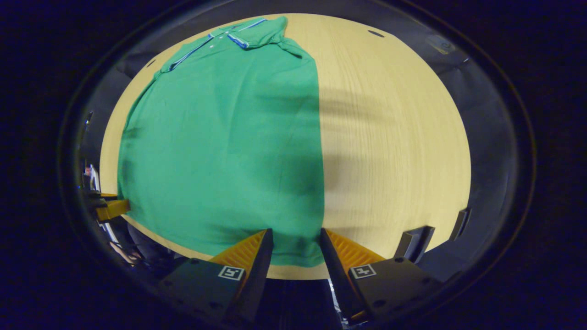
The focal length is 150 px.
Give the depth of the surface at (399, 190) relative to the camera. Use cm. Number only. Answer: 13.3
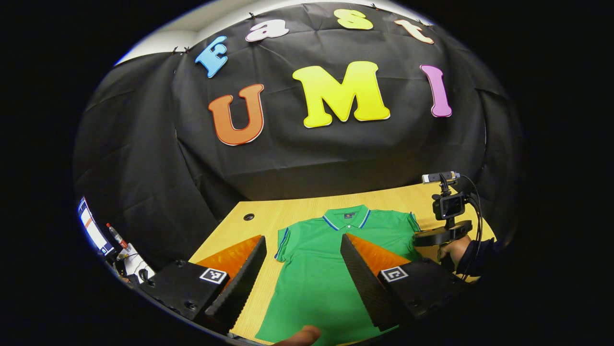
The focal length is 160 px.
Give the depth of the surface at (359, 117) relative to the camera. Use cm. Number only. Answer: 51.2
